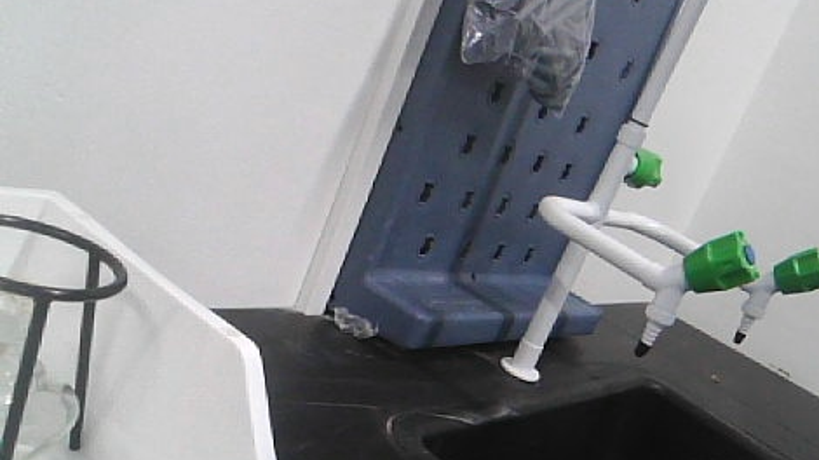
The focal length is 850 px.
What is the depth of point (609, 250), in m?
0.708
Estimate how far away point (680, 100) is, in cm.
124.7
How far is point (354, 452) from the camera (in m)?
0.608
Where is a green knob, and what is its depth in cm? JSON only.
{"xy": [722, 263], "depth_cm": 65.1}
